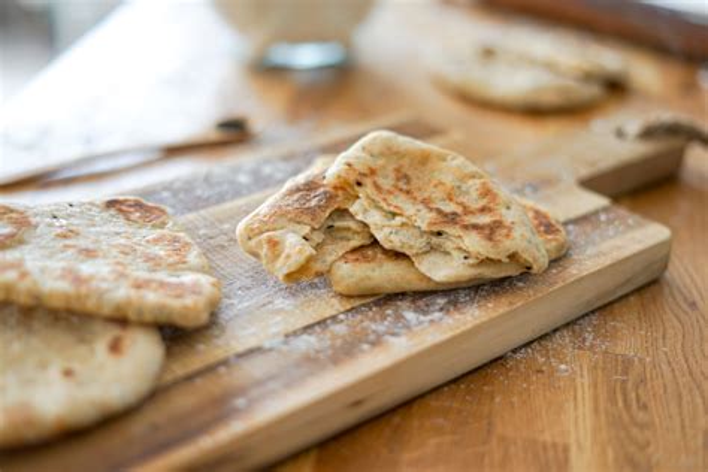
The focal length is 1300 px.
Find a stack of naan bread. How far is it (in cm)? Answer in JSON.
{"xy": [398, 221], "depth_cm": 60.7}
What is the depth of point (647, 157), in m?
0.78
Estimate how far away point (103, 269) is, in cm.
55.7
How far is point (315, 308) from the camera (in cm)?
59.3
